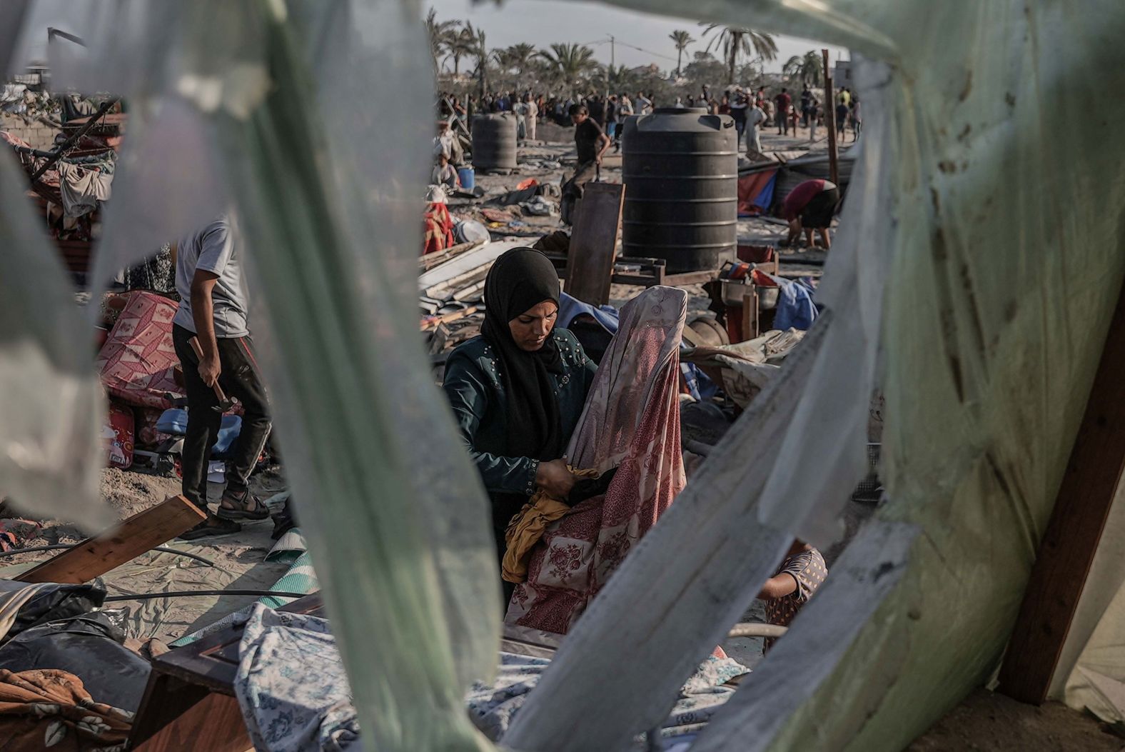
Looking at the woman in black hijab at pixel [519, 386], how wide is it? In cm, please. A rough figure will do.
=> Looks like 43 centimeters.
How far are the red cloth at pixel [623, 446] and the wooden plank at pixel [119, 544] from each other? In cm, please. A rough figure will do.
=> About 170 centimeters, straight-line.
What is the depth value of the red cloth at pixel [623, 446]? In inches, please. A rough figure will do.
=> Approximately 180 inches.
